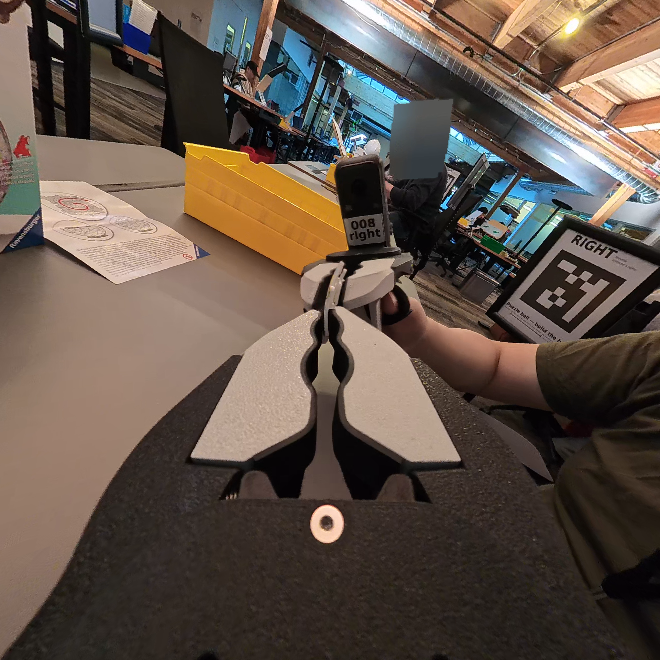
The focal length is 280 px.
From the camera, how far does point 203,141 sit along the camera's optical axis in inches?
48.47

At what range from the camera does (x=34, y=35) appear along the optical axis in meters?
1.23

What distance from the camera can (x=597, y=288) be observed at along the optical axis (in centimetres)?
63.0

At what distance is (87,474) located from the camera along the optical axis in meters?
0.15

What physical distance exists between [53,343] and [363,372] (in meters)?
0.24

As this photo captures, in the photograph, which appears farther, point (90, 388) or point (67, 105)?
point (67, 105)

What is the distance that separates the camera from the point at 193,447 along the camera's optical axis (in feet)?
0.22

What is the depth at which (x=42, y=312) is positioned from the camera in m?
0.21

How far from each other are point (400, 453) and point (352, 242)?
0.26 meters

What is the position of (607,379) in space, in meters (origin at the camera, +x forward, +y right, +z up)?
(0.346, 0.347, -0.062)

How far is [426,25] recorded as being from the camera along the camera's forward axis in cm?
409.3

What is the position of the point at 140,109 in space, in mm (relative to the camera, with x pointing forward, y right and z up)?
(4167, -2848, 3318)

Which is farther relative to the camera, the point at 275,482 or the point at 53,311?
the point at 53,311

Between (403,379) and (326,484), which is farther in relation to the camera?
(326,484)

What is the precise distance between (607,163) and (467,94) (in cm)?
266.3

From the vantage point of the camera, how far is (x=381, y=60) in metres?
4.73

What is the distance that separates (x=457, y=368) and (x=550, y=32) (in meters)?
5.97
